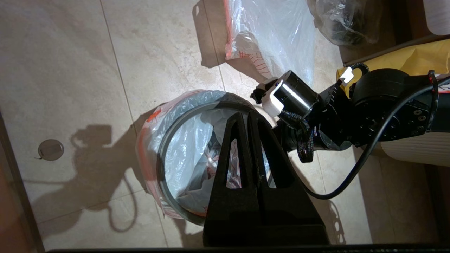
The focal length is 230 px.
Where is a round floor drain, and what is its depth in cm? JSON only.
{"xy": [50, 149], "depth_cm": 63.3}
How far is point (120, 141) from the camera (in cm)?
68.2
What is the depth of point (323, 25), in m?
0.833
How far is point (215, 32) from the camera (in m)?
0.773
